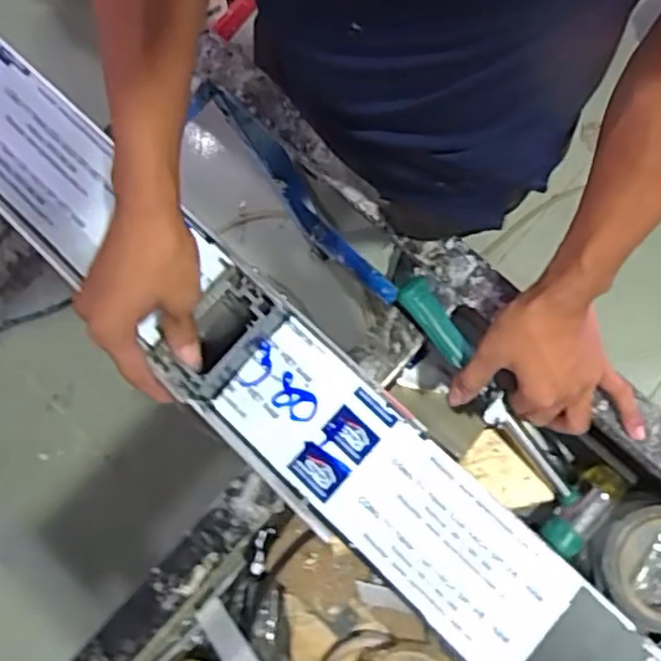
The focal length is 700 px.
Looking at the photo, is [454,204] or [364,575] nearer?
[454,204]

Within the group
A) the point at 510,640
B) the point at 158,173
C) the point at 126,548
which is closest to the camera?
the point at 158,173

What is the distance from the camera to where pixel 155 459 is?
1.451 metres

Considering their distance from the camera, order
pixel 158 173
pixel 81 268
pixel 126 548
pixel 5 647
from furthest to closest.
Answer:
pixel 5 647, pixel 126 548, pixel 81 268, pixel 158 173

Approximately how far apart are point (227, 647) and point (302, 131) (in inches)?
19.51

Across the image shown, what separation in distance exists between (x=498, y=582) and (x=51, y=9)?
1665mm

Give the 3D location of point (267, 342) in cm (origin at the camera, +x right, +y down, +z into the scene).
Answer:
(-5.2, 0.8, 59.8)

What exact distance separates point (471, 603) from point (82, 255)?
437mm

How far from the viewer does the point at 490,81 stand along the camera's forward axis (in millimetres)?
385

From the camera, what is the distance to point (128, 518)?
140.7cm

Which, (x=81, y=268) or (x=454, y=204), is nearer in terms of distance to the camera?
(x=454, y=204)

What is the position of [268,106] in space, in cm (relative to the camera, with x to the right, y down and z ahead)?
(-6.1, -22.5, 68.5)

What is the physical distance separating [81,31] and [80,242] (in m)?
1.285

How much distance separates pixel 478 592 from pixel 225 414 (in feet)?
0.803

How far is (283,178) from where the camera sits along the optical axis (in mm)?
1000

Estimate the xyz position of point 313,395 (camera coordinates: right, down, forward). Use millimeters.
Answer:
(-12, 52, 586)

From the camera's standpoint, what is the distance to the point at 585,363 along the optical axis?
1.863 feet

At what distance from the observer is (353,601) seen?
69.2 centimetres

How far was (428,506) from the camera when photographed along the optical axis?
22.15 inches

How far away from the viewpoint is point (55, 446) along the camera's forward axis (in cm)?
148.4

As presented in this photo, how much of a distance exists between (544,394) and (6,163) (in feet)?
1.715

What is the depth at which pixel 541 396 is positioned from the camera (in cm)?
56.7
